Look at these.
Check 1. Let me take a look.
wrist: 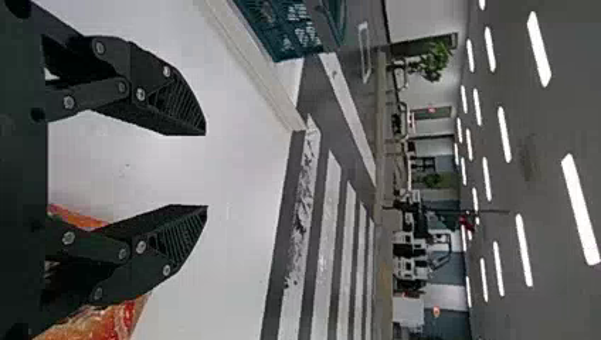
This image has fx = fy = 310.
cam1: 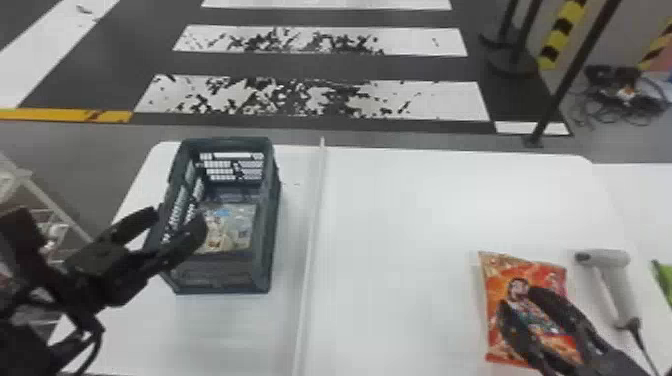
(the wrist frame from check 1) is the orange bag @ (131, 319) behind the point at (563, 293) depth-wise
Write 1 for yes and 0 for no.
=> 0
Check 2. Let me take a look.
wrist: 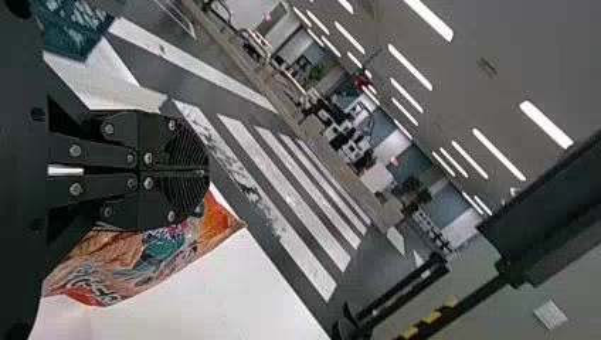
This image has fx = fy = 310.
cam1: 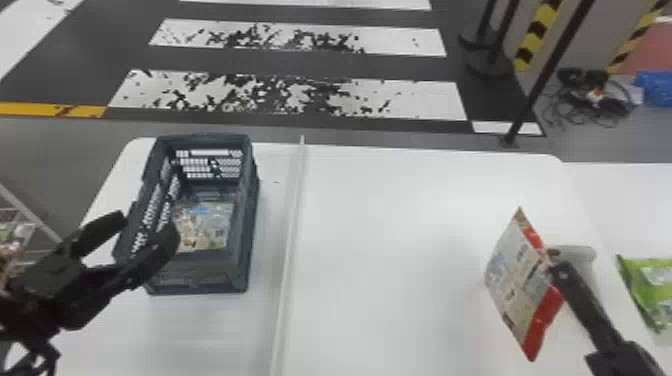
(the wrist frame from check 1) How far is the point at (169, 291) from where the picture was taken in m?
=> Approximately 0.39 m.
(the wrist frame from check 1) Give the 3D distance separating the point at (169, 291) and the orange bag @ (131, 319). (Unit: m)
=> Somewhere around 0.10 m.
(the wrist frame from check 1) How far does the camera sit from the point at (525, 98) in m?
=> About 5.30 m.
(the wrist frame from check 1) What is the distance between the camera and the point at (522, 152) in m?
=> It's 5.50 m away.
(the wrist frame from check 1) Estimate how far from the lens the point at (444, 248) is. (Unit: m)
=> 13.46 m.
